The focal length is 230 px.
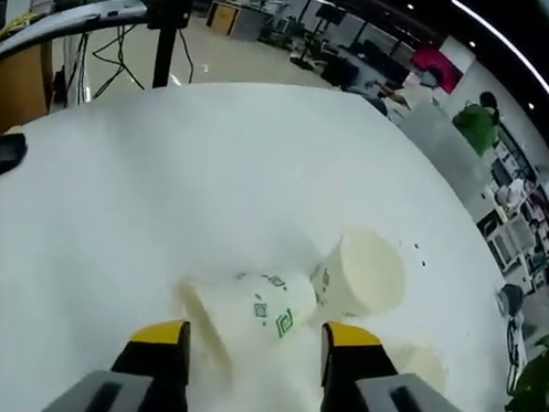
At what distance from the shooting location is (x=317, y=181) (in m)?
0.340

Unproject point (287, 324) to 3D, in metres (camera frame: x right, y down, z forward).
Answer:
(0.010, 0.077, 0.137)

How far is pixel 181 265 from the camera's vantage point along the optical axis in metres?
0.185

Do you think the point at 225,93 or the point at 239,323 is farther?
the point at 225,93

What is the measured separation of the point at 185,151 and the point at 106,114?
150 millimetres

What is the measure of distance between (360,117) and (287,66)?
3105 millimetres

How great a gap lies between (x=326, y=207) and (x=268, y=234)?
106 millimetres

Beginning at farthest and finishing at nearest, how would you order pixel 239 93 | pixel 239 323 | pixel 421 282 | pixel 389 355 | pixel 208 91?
pixel 239 93, pixel 208 91, pixel 421 282, pixel 389 355, pixel 239 323

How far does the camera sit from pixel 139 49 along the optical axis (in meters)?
1.969

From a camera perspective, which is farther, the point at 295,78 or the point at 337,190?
the point at 295,78

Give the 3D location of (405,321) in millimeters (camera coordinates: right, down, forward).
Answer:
(179, 152, 245)

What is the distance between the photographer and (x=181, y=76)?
1795 mm

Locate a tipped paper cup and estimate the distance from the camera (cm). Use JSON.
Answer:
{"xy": [251, 315], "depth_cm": 12.1}

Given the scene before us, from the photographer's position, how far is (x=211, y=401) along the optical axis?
0.405 feet

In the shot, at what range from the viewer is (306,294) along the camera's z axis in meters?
0.158

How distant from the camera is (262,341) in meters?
0.120

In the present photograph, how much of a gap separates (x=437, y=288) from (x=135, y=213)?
0.465 metres

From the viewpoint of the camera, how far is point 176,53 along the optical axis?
214.3 cm
